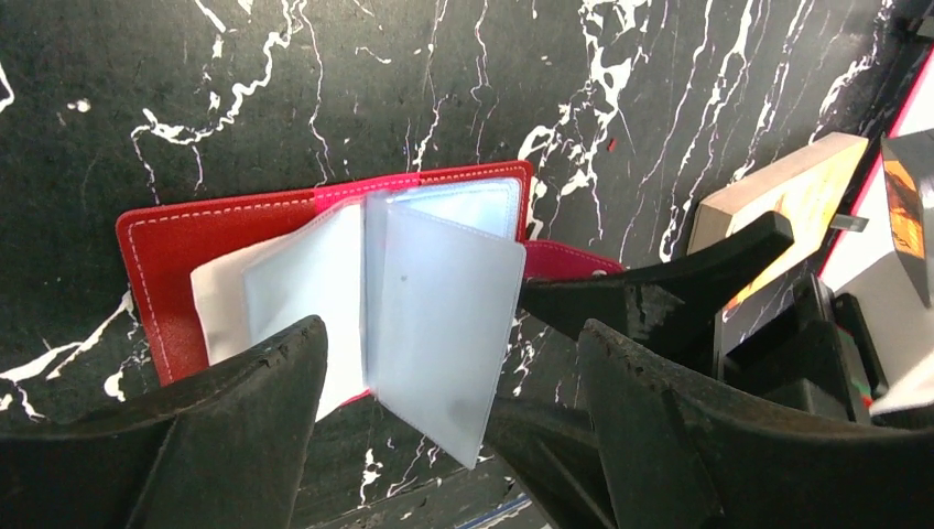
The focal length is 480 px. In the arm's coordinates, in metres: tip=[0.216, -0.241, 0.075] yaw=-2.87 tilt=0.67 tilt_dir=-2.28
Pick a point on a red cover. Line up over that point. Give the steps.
Red cover: pixel (176, 236)
Spot straight below the gripper: (391, 270)
Error right in the picture ≈ -0.065 m
Error up in the picture ≈ 0.024 m
Picture right, in the arm's axes = (cos(yaw), sin(yaw)) = (cos(-2.87), sin(-2.87)) = (-0.963, -0.268)
Picture up, in the arm's axes = (-sin(yaw), cos(yaw)) = (0.268, -0.963)
Move = error right * picture right + error up * picture up = -0.065 * (-0.963, -0.268) + 0.024 * (0.268, -0.963) = (0.069, -0.006) m
Goal = tip + move = (0.216, -0.241) + (0.069, -0.006) = (0.285, -0.247) m
Length of the move = sqrt(0.069^2 + (-0.006)^2) = 0.069 m
Lined up already (within 0.02 m)? 0.069 >= 0.02, so no
